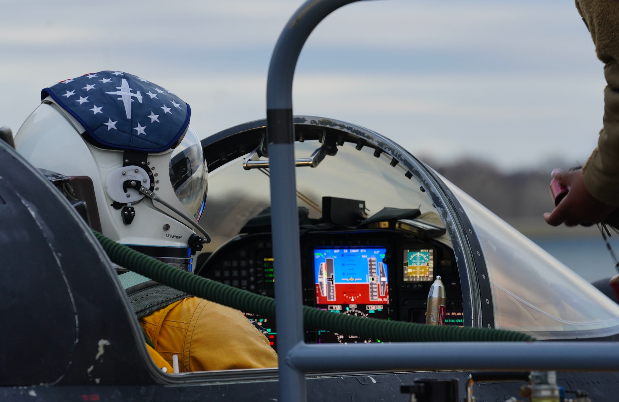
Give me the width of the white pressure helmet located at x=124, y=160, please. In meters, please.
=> 0.257
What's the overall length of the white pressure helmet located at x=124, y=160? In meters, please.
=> 0.375
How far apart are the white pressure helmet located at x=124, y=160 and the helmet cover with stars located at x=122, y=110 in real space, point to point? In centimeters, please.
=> 8.6
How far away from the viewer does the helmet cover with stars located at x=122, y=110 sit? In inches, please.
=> 63.1
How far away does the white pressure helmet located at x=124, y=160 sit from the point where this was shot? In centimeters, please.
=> 160.1
